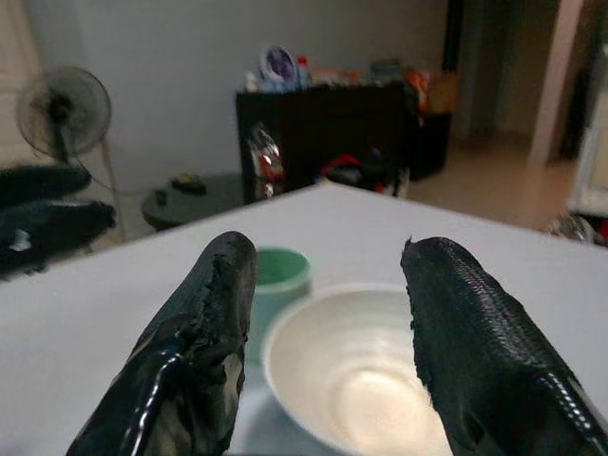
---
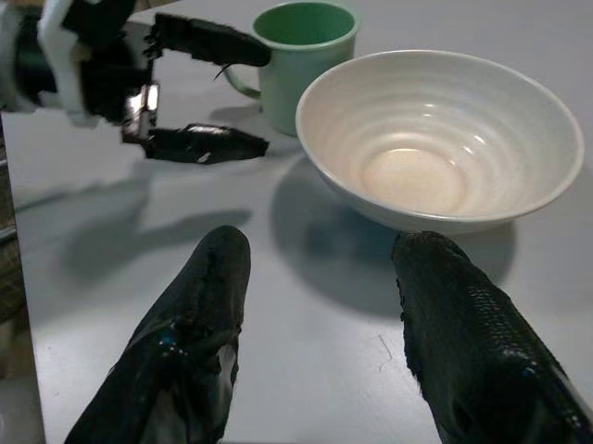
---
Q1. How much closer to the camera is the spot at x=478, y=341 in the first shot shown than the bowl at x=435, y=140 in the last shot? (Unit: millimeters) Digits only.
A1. 223

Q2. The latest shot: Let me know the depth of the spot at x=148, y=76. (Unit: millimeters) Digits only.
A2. 209

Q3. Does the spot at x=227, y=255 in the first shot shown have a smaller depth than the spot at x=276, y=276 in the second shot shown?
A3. yes

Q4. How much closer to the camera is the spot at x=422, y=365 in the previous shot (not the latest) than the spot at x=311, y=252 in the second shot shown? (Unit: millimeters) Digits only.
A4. 164

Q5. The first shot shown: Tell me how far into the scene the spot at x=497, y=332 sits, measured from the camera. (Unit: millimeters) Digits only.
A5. 60

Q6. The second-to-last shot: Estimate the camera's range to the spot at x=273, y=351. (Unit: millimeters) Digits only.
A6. 287

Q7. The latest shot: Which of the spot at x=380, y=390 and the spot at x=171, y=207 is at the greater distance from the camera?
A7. spot at x=171, y=207

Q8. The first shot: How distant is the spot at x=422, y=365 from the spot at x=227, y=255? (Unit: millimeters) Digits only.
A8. 49

